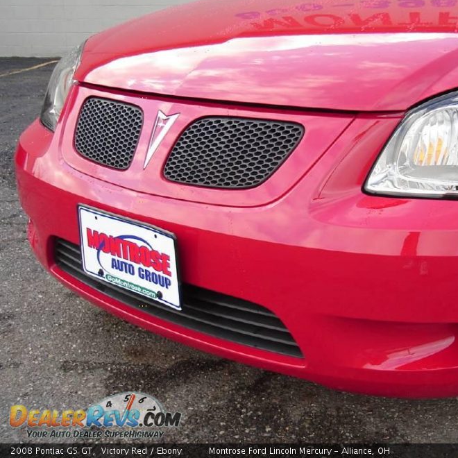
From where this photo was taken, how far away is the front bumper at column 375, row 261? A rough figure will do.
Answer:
1.8 meters
